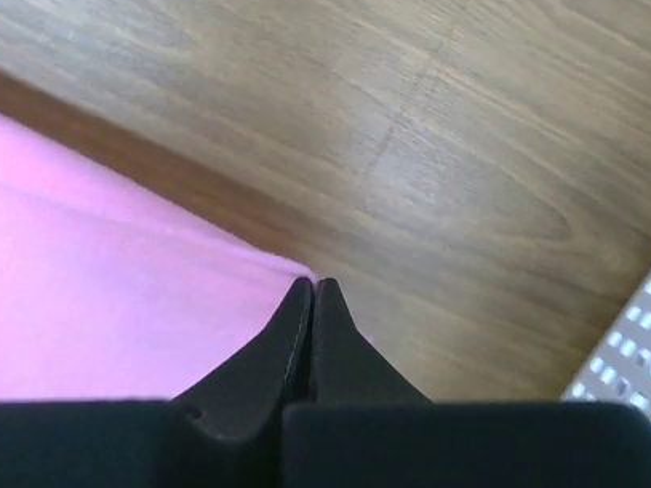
Give the depth of the pink cloth @ [2, 255] relative to the camera. I need it in mm.
Answer: 208
Are the camera and point [528, 349] separated by more than 100 millimeters?
Answer: yes
Find the real distance, not the image one, between the pink cloth @ [2, 255] and point [362, 66]. I need it in mm.
Answer: 134
